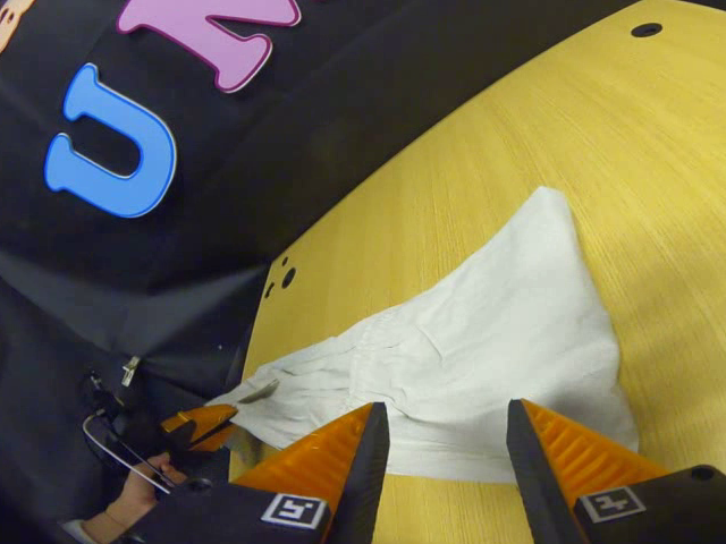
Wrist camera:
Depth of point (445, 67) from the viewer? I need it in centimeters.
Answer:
It's 52.5 cm away.
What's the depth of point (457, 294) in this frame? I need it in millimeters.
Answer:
Looks like 320 mm.
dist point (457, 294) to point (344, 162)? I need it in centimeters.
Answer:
Roughly 46.3 cm in a straight line.
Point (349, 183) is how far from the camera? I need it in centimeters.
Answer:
Roughly 72.8 cm from the viewpoint.
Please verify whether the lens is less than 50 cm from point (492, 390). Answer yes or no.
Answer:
yes
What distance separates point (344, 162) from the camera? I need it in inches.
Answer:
I'd estimate 26.8 in.
